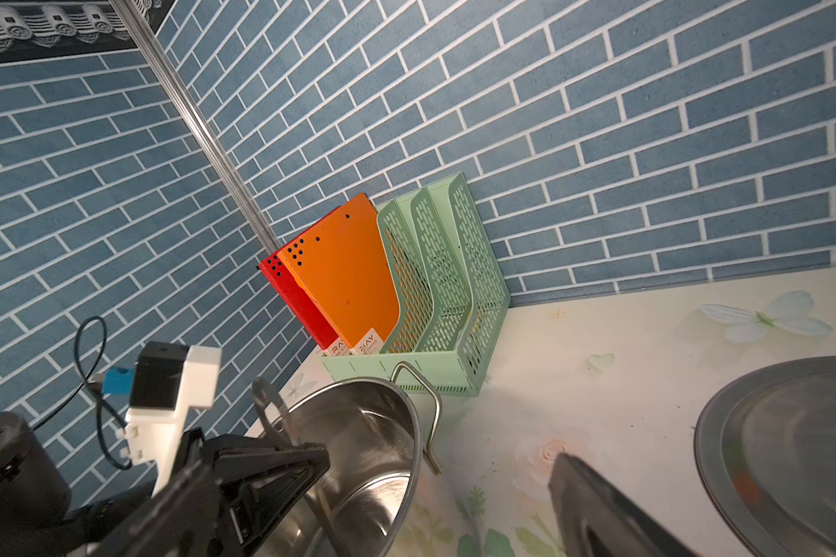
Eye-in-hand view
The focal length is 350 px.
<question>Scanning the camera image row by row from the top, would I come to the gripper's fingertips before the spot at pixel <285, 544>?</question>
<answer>yes</answer>
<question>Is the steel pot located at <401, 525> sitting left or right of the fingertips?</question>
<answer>right</answer>
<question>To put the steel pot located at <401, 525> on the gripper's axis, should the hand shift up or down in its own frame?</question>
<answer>down</answer>
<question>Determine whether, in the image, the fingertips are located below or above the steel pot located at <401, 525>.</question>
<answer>above</answer>
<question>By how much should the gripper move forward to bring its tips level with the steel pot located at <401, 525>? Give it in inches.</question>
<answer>4.2</answer>
